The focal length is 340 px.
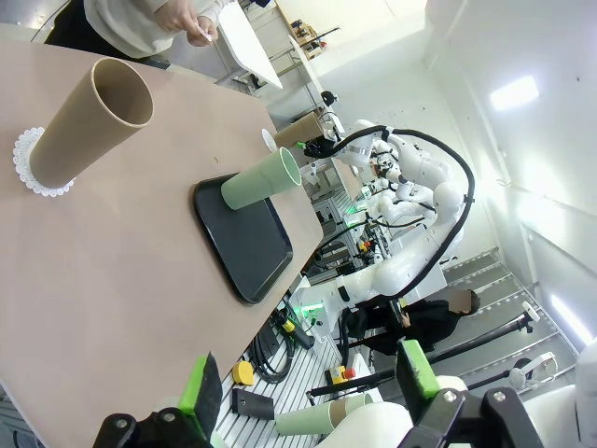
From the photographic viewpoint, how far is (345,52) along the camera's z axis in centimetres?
373.4

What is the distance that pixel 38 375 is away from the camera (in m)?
0.236

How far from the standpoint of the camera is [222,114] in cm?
87.1

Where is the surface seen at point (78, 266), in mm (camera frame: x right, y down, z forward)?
(-255, 45, 336)

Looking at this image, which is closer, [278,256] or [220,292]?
[220,292]

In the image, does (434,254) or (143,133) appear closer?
(143,133)

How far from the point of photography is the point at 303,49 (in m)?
4.197

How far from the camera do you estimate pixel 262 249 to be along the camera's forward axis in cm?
78.5

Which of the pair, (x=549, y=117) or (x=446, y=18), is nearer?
(x=549, y=117)

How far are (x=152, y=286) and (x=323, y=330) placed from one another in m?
0.839

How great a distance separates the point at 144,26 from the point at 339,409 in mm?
1025

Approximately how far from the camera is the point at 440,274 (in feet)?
8.063

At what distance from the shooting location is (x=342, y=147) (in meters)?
1.128

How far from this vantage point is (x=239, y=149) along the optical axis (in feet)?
2.880

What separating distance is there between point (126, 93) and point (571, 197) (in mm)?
3497

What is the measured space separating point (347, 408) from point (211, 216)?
537mm

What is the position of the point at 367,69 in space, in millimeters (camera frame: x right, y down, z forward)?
(958, -2155, 4203)
